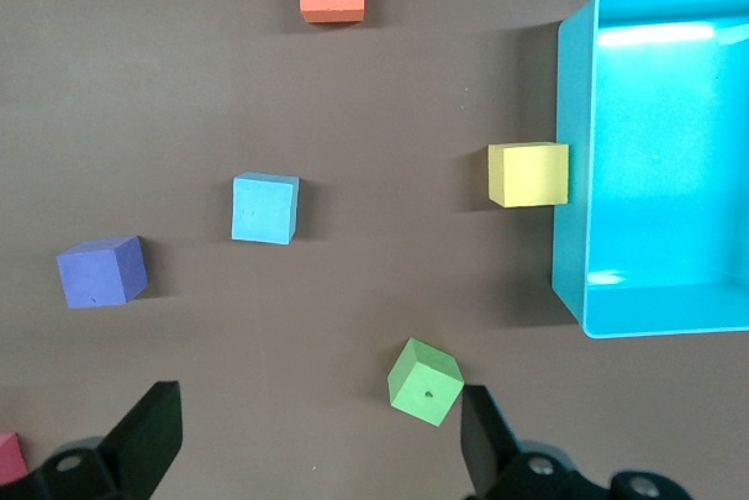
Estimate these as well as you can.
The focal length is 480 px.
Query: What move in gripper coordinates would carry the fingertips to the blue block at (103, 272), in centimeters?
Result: 25.0cm to the left; 3.1cm down; 33.0cm forward
